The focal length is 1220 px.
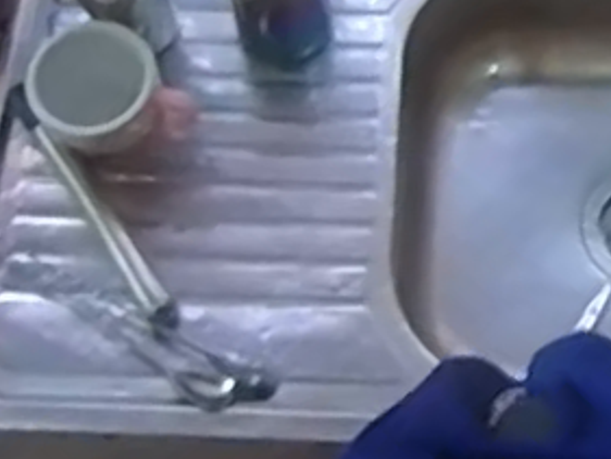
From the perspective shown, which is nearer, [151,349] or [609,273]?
[151,349]

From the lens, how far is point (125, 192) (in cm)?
89.9

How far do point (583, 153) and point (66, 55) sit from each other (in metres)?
0.443

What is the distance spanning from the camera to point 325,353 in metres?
0.832

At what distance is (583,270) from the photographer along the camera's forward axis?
953 millimetres

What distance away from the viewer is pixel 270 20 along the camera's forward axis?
2.906ft

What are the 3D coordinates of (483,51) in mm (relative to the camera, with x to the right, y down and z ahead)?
(148, -148, 998)

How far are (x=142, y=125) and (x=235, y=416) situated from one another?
22.7 cm

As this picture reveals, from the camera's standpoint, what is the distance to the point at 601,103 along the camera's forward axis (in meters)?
1.039

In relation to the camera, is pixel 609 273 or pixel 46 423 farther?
pixel 609 273

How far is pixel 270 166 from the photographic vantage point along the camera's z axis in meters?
0.906

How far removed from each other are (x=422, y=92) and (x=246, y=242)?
0.211 m

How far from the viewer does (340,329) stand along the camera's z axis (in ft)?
2.743

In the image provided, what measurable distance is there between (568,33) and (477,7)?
0.282 feet

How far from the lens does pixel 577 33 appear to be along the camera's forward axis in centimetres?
99.4

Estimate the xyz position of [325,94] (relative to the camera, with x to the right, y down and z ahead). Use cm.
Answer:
(1.5, -10.2, 92.0)

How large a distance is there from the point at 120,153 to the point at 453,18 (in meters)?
0.287

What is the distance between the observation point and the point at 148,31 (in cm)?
92.7

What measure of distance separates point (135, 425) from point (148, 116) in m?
0.224

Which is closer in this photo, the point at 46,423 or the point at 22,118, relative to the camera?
the point at 46,423

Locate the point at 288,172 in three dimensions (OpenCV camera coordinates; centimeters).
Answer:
(-1.2, -4.2, 90.0)
